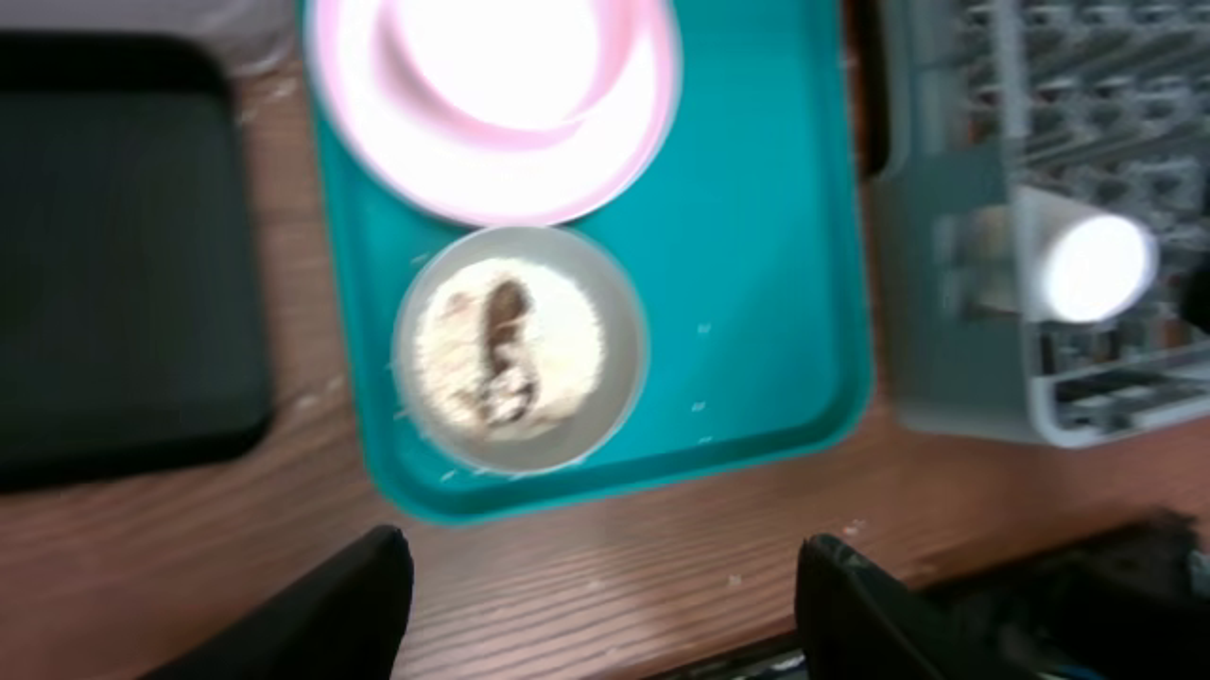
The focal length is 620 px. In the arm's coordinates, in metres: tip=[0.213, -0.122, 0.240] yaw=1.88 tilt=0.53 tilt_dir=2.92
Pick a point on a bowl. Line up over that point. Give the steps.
Bowl: pixel (553, 248)
Where the gripper would land: (478, 407)
Gap right in the image ≈ 0.037 m
Gap up in the image ≈ 0.080 m
Image right, in the arm's axes = (cos(yaw), sin(yaw)) = (cos(1.88), sin(1.88)) = (-0.304, 0.953)
Image up, in the arm's axes = (-sin(yaw), cos(yaw)) = (-0.953, -0.304)
Move = gap right × image right + gap up × image up = 0.037 × (-0.304, 0.953) + 0.080 × (-0.953, -0.304) = (-0.087, 0.011) m
New position = tip + move = (0.213, -0.122) + (-0.087, 0.011) = (0.126, -0.111) m
Distance to move = √((-0.087)² + 0.011²) = 0.088 m
Lined up before moving (within 0.02 m)? 0.088 ≥ 0.02, so no
